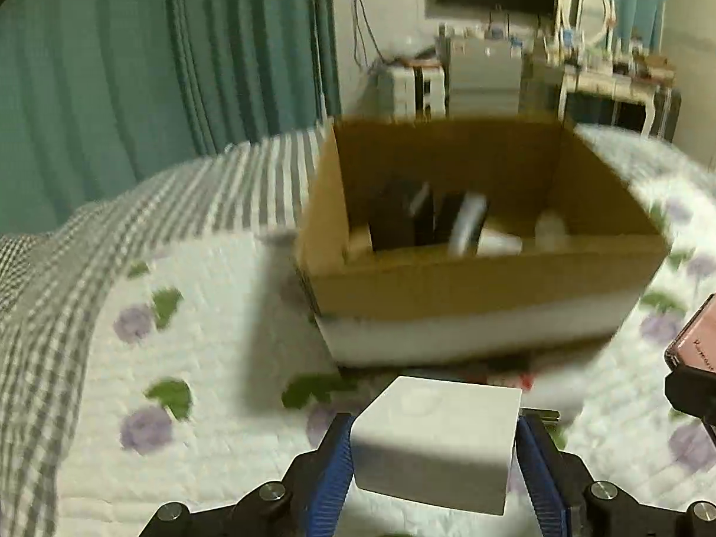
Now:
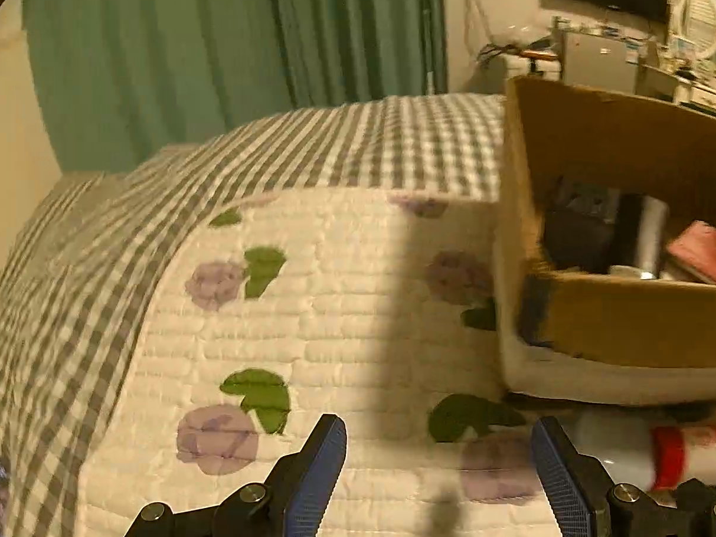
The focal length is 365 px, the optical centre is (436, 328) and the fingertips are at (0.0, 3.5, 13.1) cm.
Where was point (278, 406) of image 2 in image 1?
[182, 402]
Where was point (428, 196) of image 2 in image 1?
[284, 229]
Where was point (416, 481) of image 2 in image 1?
[275, 438]
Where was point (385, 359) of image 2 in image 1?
[251, 356]
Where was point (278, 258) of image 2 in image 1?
[176, 296]
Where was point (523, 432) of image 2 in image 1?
[355, 395]
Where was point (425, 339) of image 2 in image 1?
[279, 337]
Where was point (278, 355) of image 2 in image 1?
[180, 366]
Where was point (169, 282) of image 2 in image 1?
[101, 327]
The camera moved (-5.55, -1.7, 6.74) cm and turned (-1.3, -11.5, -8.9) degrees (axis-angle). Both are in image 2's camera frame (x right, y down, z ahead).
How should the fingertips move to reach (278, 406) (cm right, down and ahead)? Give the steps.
Match in image 1: (182, 402)
Lens distortion: significant, but it mostly cancels in the depth
With the camera's turn undone = (182, 402) rotated by (1.3, 11.5, 8.9) degrees = (272, 356)
Shift in y = 356 - 406 = -50 px
Pixels from centre = 356 - 328 = 28 px
Depth = (focal length * move down - pixels from centre * move ahead) / shift = (365 * (-1.7) - 28 * 6.74) / (-50) = (-620.5 - 188.72) / (-50) = -809.22 / (-50) = 16.2 cm
Right of the camera ~ -7.7 cm
Down from the camera ~ 3.8 cm
Offset = (right, down, depth) - fingertips = (-7.7, 3.8, 16.2) - (0.0, 3.5, 13.1) = (-7.7, 0.3, 3.1) cm
Between the fingers? no
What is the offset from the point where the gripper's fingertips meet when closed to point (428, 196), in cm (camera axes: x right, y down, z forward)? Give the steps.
Match in image 1: (284, 229)
Lens distortion: too large to triangulate
Depth ~ 26.2 cm
Right of the camera ~ -0.6 cm
Down from the camera ~ -10.0 cm
Offset = (right, down, depth) - fingertips = (-0.6, -10.0, 26.2) - (0.0, 3.5, 13.1) = (-0.6, -13.5, 13.1) cm
Between the fingers? no
